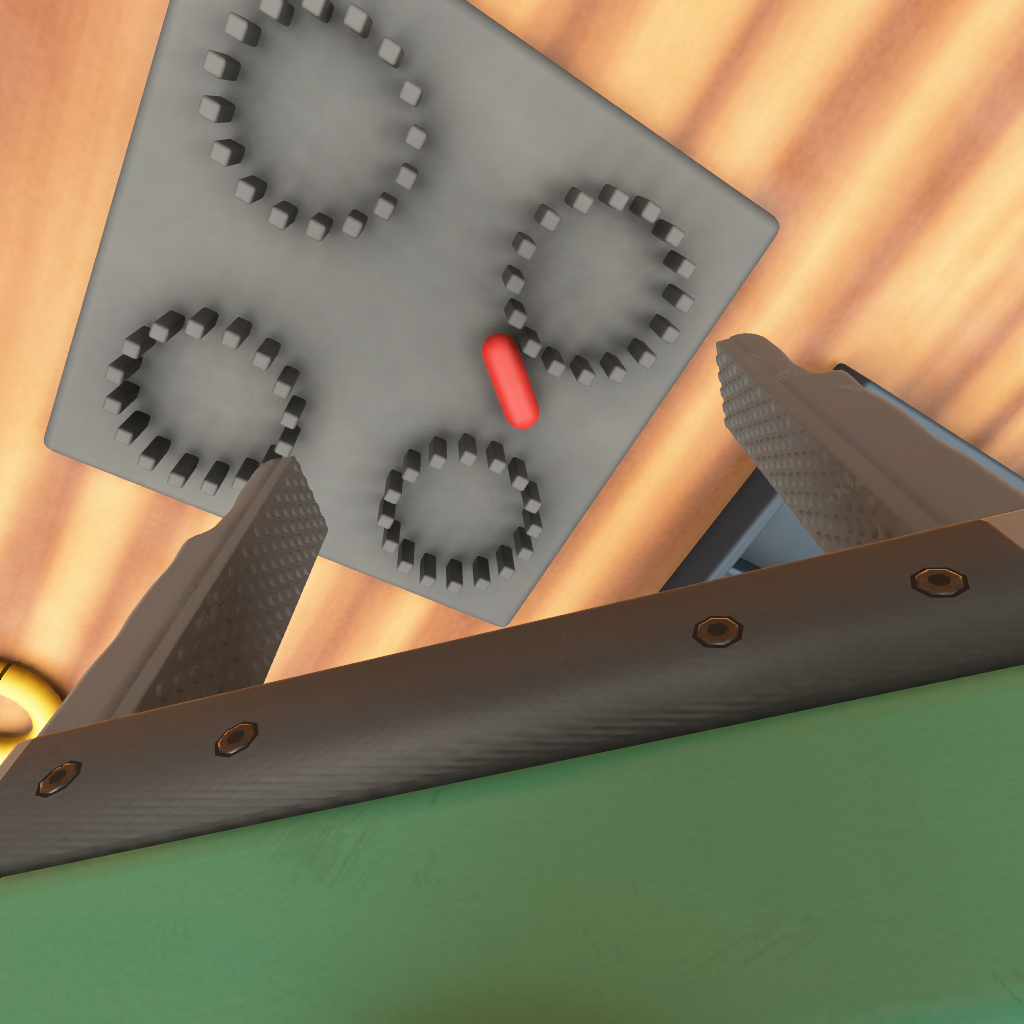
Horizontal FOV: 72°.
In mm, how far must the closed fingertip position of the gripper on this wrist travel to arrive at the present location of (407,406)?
66

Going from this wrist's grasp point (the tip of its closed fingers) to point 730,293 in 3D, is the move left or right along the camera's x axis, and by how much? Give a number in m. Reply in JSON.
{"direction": "right", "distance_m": 0.072}

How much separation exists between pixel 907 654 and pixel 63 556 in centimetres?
28.6

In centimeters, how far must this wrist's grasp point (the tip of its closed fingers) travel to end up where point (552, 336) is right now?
6.2

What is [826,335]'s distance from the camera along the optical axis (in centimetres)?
24.7

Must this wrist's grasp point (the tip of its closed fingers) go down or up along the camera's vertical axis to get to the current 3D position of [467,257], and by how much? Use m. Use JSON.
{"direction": "up", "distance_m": 0.060}

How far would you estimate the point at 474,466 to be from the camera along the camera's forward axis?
25.1cm

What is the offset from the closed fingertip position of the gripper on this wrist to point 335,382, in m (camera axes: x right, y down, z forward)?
(-0.058, -0.024, 0.047)

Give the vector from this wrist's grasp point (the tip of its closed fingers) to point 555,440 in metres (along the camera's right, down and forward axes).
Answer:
(0.016, -0.007, 0.064)

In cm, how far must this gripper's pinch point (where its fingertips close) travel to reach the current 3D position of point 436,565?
9.8

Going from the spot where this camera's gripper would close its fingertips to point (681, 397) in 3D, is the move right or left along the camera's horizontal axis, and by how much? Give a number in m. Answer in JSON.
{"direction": "right", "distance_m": 0.062}

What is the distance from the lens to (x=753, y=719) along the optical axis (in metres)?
0.059

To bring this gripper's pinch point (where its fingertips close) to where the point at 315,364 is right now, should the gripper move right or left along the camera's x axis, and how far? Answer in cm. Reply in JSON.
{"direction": "left", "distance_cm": 6.3}

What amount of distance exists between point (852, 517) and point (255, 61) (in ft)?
0.616

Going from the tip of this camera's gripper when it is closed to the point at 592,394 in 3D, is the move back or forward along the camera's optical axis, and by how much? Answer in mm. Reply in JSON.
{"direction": "forward", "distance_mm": 57}

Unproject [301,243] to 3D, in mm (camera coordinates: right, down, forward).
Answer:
(-63, -80, 210)

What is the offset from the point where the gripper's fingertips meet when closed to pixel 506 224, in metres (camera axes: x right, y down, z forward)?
(-0.001, -0.068, 0.028)

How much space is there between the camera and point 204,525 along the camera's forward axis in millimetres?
262

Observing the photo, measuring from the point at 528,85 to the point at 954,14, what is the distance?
12.6cm

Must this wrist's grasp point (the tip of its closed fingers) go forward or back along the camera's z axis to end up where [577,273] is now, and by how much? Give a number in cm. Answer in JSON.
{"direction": "forward", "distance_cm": 3.7}
